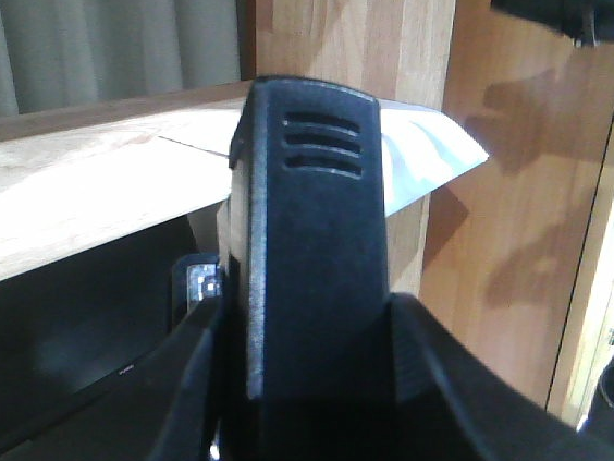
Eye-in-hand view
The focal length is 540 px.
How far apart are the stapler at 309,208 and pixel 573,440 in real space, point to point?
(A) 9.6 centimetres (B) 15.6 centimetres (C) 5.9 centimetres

C

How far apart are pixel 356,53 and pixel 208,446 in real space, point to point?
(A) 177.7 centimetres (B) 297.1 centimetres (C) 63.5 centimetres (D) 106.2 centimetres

C

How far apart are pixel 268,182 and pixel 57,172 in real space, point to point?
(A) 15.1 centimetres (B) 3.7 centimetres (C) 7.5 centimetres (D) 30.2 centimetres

D

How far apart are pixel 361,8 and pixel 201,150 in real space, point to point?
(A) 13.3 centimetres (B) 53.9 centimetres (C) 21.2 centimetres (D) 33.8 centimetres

D

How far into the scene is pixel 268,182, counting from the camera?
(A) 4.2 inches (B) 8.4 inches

A

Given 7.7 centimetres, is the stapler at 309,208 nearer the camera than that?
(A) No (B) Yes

A

